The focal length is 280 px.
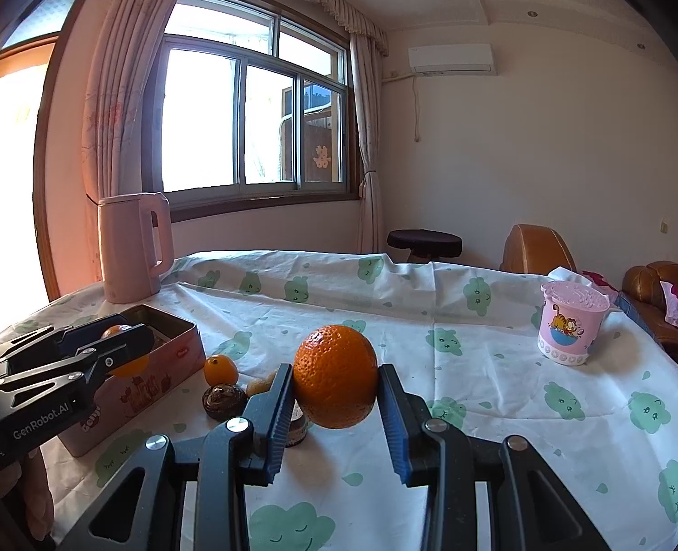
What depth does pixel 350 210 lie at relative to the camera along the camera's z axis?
2351 millimetres

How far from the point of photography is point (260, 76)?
1.472m

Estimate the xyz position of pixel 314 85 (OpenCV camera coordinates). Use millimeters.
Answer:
(-188, -1559, 1883)

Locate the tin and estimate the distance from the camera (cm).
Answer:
(148, 386), 20.4 cm

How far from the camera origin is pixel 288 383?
10.1 centimetres

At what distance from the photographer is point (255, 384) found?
0.221 metres

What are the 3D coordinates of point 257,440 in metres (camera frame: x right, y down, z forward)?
(-0.024, 0.048, 0.068)

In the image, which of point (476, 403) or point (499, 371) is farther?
point (499, 371)

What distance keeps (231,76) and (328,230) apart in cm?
135.8

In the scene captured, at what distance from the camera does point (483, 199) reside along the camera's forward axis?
2.096 m

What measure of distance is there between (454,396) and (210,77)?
1.806m

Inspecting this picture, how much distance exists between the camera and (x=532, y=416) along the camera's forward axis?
0.186 meters

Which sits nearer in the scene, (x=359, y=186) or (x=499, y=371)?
(x=499, y=371)

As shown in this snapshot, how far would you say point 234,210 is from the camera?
1443 millimetres

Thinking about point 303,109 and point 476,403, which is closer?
point 476,403

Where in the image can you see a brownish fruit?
(260, 386)

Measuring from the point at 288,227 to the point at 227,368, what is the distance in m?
1.640

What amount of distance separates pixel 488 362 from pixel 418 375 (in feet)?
0.306

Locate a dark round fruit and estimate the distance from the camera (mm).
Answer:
(223,400), 200 mm

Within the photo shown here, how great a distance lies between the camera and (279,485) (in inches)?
5.66
